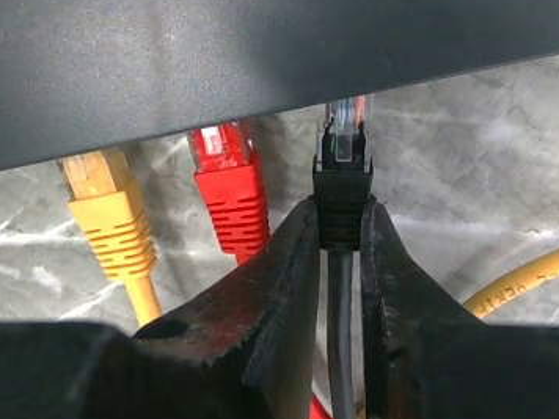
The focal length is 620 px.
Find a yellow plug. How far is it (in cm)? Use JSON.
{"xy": [107, 204], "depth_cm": 13.5}
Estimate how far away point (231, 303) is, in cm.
8.4
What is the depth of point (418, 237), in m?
0.16
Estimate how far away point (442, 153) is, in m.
0.15
